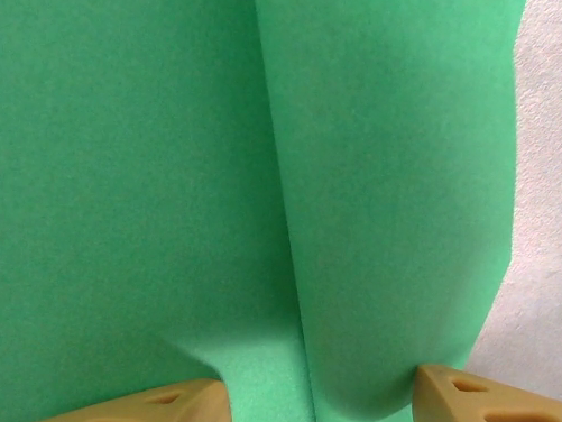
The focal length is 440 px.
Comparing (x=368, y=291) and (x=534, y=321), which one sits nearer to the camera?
(x=368, y=291)

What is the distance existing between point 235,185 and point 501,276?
0.062 m

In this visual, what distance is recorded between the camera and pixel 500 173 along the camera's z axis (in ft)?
0.279

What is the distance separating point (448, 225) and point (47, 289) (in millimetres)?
74

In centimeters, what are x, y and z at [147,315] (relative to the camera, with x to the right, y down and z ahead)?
(-2.5, 2.0, 8.2)

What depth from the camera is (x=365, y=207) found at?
0.079 m

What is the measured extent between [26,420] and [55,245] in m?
0.034

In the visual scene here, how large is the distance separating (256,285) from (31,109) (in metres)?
0.048

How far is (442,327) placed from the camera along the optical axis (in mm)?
92

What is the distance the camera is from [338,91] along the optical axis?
2.83 inches

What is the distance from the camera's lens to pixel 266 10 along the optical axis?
0.228 feet

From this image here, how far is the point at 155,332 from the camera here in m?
0.083

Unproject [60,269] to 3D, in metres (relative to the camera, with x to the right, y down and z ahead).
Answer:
(-0.038, 0.010, 0.076)

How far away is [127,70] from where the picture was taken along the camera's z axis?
71 millimetres

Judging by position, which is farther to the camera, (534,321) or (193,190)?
(534,321)

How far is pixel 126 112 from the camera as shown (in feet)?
0.240

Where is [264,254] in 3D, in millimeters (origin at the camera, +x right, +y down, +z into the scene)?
(-3, 8, 85)

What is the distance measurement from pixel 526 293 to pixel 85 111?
10.2 centimetres

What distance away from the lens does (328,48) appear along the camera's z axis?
70mm

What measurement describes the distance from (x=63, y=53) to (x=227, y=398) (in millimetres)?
70
